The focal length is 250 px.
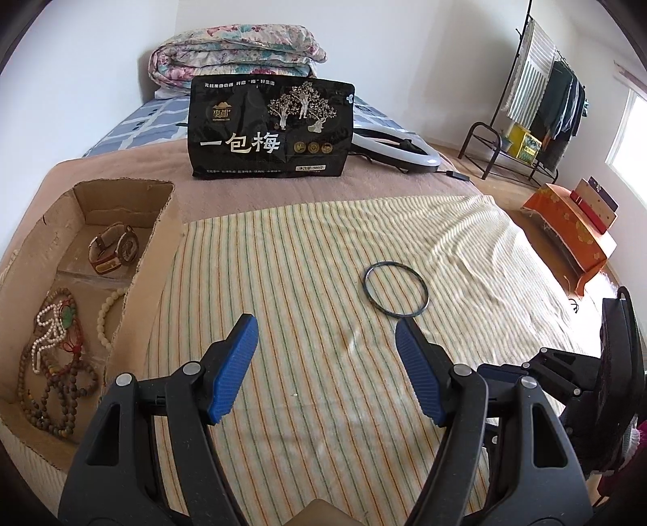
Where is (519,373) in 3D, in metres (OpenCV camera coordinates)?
(0.154, 0.094, 0.136)

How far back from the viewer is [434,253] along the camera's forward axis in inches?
11.30

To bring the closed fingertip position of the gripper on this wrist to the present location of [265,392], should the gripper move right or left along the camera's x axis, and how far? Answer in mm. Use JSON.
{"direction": "left", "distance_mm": 42}

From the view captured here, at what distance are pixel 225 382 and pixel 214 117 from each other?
1.052 feet

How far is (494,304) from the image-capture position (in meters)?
0.249

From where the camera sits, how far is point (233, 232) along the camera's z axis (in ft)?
0.834

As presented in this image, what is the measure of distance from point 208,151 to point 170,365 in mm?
269

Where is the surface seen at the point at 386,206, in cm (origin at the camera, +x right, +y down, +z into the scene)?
(8.7, -6.8, 34.1)

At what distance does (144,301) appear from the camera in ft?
0.467

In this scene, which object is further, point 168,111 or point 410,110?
point 410,110

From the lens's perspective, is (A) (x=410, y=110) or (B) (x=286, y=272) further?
(A) (x=410, y=110)

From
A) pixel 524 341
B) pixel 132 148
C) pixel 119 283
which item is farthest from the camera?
pixel 132 148

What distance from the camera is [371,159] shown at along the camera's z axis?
1.465 ft

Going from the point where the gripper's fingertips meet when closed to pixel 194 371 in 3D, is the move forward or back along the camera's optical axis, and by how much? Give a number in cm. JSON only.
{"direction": "back", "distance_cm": 6.1}

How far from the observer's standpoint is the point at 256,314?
19.4 centimetres

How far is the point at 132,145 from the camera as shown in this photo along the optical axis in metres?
0.395

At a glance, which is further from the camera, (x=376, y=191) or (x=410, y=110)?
(x=410, y=110)

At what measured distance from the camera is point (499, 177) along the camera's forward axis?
1707 millimetres

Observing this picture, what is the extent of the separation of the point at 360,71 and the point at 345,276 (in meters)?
1.616

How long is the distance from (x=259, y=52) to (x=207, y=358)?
3.578 feet

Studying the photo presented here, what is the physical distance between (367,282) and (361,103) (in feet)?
3.377

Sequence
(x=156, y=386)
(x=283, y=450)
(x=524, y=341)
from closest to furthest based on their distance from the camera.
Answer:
(x=156, y=386) < (x=283, y=450) < (x=524, y=341)

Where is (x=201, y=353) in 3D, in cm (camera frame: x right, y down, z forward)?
(-9.3, 7.4, 16.1)

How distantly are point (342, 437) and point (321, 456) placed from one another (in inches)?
0.83

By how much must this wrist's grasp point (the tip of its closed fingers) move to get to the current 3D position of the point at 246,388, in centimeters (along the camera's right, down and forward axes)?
(-5.5, 5.9, 2.2)

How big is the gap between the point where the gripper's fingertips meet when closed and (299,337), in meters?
0.068

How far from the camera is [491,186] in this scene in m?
1.479
